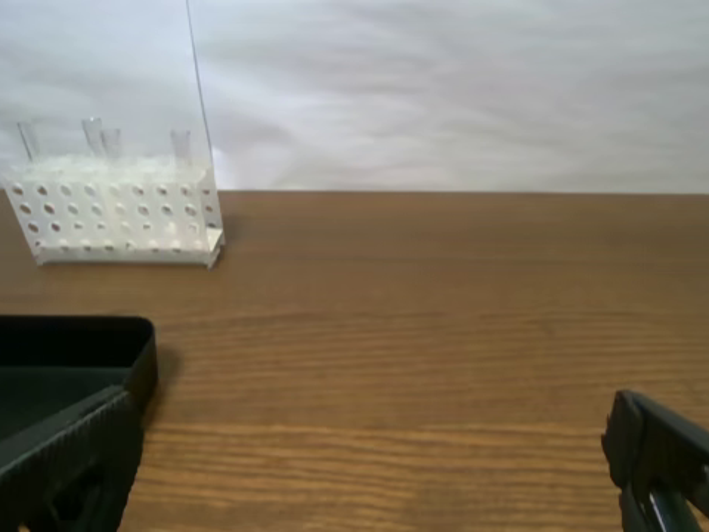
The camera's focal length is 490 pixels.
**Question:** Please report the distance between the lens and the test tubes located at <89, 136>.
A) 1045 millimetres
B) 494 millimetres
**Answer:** B

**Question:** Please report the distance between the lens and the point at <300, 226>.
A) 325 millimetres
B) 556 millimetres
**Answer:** B

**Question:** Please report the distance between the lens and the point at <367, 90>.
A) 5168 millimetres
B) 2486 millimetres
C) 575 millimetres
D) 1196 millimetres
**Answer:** C

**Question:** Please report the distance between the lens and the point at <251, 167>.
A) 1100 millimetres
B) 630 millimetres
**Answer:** B

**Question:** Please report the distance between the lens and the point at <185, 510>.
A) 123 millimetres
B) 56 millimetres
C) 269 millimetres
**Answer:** C

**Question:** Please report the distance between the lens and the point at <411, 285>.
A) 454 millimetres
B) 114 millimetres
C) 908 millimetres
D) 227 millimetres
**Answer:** A

